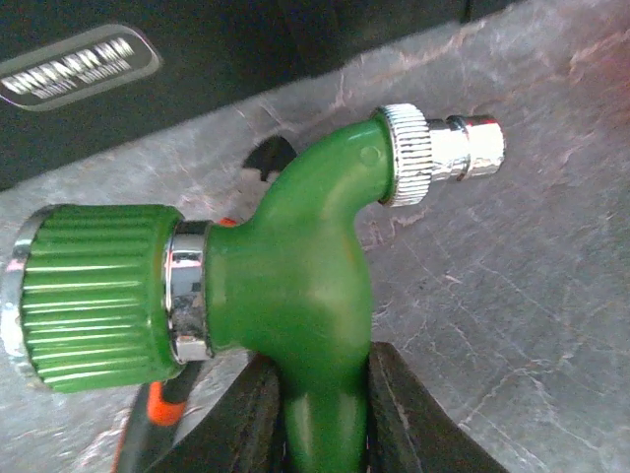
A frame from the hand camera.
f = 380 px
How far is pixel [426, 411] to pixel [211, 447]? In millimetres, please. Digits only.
34
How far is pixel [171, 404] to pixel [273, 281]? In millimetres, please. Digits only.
87
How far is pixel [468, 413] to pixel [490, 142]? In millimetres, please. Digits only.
88
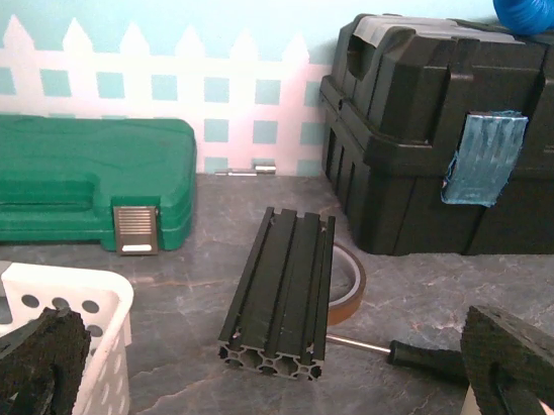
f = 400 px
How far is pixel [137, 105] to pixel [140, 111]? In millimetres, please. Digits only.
7
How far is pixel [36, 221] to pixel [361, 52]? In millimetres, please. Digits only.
327
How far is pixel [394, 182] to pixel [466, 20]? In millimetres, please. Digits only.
215
